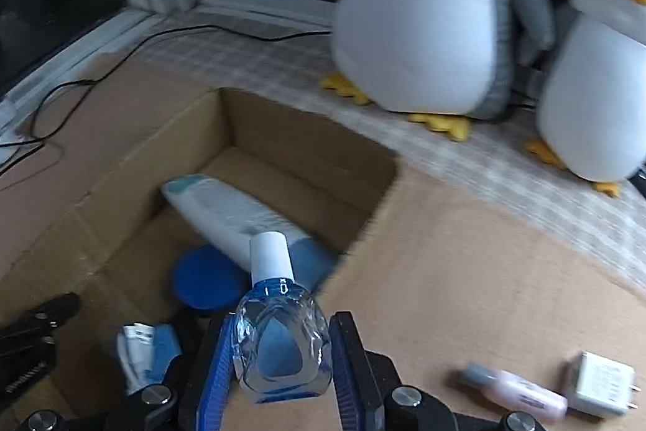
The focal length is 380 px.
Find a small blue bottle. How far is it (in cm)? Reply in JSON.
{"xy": [280, 341], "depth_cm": 11.1}
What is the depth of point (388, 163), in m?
0.23
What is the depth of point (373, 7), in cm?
27.8
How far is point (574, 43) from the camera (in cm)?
21.0
